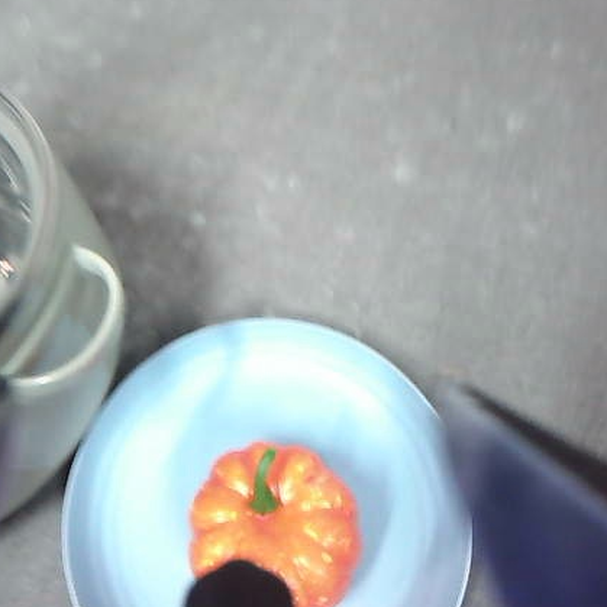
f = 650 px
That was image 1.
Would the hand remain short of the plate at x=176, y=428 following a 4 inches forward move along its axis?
yes
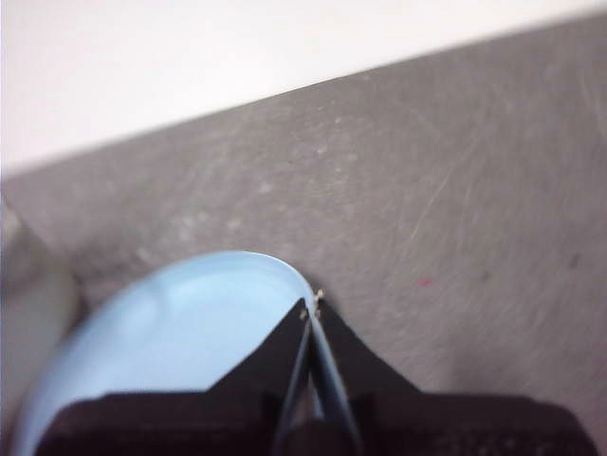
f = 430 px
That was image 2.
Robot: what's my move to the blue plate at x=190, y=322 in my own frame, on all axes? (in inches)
Expressed in the hand's own frame, the displacement to the blue plate at x=190, y=322 is 3.6 inches to the left, 4.6 inches down and 6.5 inches forward.
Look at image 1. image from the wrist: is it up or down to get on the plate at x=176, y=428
To point straight at the plate at x=176, y=428, the robot's hand shifts in its camera picture down.
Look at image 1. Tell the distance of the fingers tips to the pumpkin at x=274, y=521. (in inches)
The Euclidean distance from the gripper fingertips to the pumpkin at x=274, y=521 is 6.9 inches.
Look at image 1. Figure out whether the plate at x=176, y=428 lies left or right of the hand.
The side of the gripper that the plate at x=176, y=428 is on is the left.
